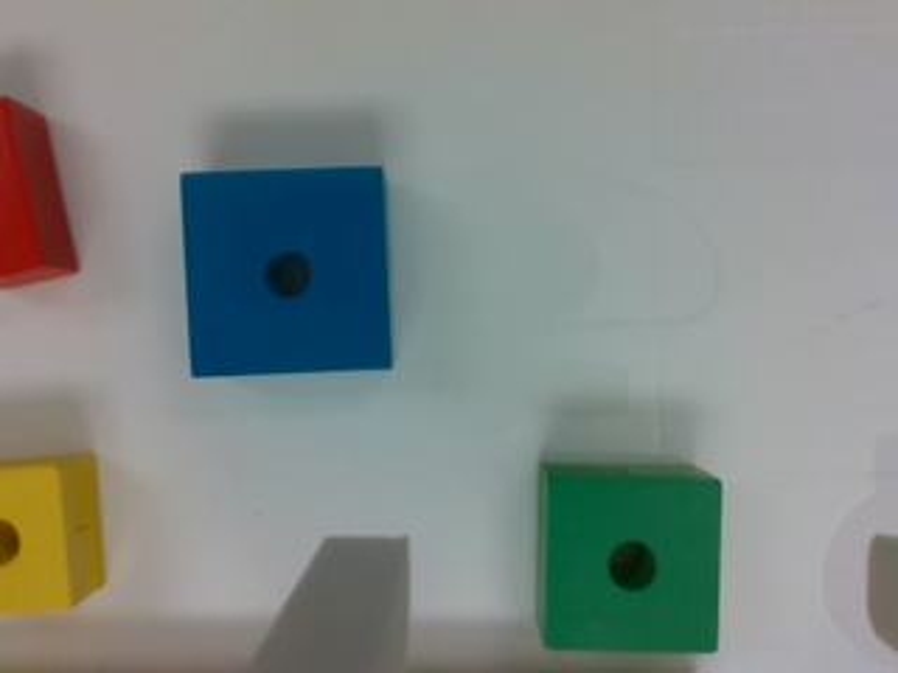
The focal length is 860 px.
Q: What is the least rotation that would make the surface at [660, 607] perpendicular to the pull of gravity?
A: Around 2 degrees.
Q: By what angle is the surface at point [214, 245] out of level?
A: Around 1 degree.
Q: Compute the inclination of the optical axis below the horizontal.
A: Around 89 degrees.
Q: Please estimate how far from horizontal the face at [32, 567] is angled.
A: Around 4 degrees.
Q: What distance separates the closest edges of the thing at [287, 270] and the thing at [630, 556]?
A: Around 6.4 centimeters.
